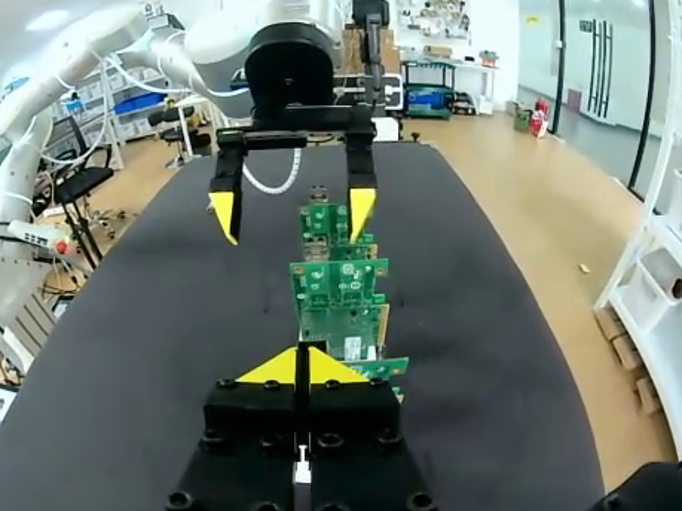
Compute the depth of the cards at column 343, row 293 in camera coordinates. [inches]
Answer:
Around 8.6 in.
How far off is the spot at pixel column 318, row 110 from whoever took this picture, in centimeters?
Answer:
Around 23.7 cm.
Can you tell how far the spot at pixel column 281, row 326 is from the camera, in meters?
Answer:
Around 0.347 m.
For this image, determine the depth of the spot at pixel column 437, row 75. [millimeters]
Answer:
Around 3401 mm.
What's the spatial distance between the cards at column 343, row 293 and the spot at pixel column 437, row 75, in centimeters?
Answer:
Around 413.2 cm.
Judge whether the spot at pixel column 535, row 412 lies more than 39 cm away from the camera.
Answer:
No.
